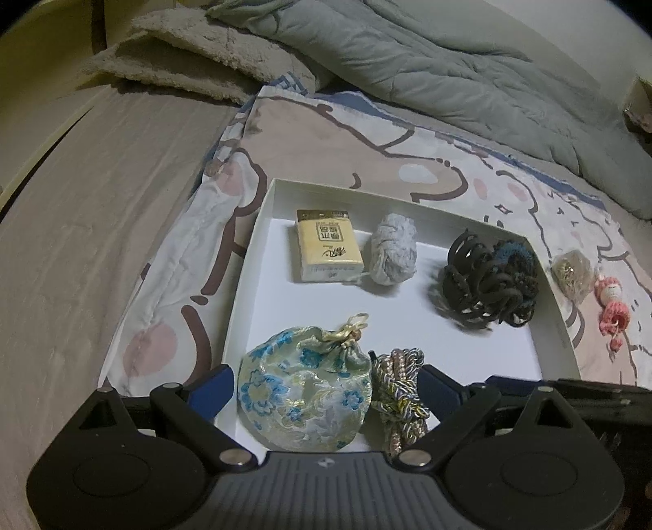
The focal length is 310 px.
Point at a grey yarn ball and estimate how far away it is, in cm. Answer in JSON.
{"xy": [390, 248], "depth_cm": 26.0}
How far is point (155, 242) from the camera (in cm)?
27.2
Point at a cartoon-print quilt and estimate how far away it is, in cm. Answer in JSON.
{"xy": [326, 135], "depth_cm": 40.7}
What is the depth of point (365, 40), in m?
0.46
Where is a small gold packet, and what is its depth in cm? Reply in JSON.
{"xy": [573, 270], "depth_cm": 33.1}
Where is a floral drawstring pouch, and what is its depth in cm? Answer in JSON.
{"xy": [301, 391], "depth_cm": 18.8}
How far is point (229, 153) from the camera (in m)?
0.32
